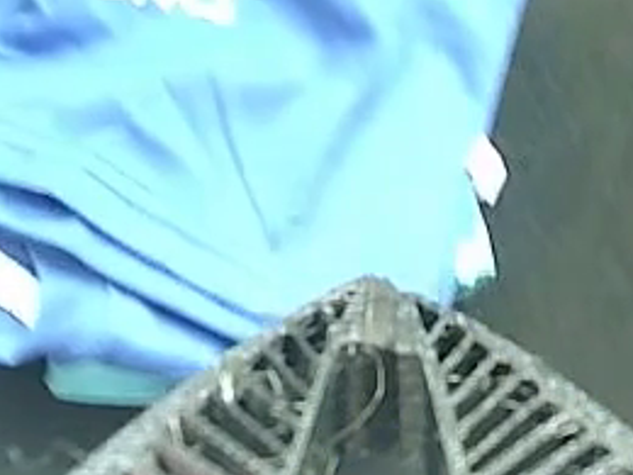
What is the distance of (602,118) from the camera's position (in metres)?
0.421

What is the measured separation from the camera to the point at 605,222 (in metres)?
0.414

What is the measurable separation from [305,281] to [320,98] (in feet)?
0.187

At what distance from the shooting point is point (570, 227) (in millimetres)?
409

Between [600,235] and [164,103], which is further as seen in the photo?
[600,235]

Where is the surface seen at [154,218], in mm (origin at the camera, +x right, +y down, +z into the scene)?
(-45, -6, 313)

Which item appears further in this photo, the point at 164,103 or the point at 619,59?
the point at 619,59

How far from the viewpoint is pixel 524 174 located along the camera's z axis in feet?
1.336

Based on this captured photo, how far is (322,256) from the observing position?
33.1 cm

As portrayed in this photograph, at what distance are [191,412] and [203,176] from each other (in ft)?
0.708

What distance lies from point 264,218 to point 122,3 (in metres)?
0.078

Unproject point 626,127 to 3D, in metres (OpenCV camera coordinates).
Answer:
(0.122, -0.043, 0.423)

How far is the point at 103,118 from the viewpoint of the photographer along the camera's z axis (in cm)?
31.3

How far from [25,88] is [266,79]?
6.9 cm

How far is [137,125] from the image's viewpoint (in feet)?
1.037

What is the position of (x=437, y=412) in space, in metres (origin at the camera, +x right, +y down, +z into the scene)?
(0.012, 0.018, 0.112)

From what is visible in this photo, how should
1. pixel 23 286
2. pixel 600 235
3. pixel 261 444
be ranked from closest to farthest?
pixel 261 444 < pixel 23 286 < pixel 600 235

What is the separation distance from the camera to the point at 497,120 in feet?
1.338

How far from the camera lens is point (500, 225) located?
0.401 meters

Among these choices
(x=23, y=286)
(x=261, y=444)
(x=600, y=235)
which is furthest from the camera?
(x=600, y=235)

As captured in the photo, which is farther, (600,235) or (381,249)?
(600,235)

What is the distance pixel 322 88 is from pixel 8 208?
0.098 meters

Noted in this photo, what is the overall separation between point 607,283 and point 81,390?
195mm
